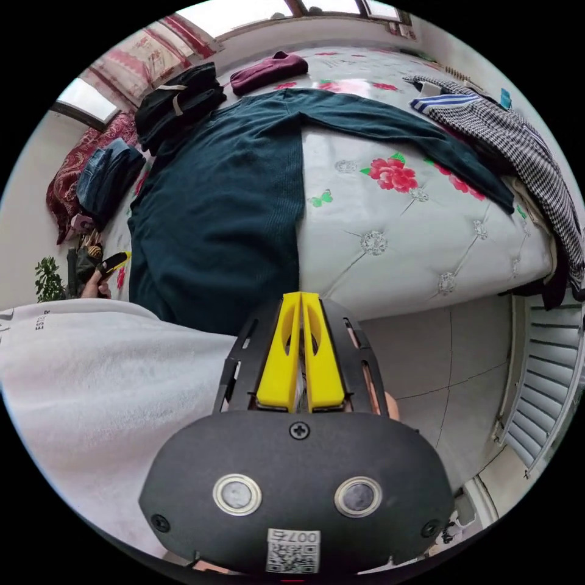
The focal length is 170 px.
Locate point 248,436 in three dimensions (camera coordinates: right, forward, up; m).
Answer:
(-0.013, 0.042, -0.043)

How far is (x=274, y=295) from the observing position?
23.1 cm

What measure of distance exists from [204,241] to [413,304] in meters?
0.342

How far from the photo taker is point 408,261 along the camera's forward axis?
186 millimetres

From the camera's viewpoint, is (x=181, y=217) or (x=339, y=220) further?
(x=181, y=217)

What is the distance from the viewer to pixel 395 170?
7.74 inches

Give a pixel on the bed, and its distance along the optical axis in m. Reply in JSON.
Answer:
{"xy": [390, 244], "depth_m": 0.191}

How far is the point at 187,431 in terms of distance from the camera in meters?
0.041

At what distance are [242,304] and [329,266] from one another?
134 mm

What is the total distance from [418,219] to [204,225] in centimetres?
34.5

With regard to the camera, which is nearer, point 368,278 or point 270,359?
point 270,359

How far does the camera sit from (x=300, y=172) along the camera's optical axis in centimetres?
22.9

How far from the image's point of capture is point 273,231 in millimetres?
226

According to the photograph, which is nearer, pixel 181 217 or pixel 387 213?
pixel 387 213

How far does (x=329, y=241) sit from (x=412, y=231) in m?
0.116

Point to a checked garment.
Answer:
(512,139)

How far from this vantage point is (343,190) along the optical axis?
0.216 metres

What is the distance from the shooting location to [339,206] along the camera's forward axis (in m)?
0.215

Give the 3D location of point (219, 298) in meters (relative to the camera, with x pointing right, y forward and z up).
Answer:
(-0.109, 0.248, -0.001)
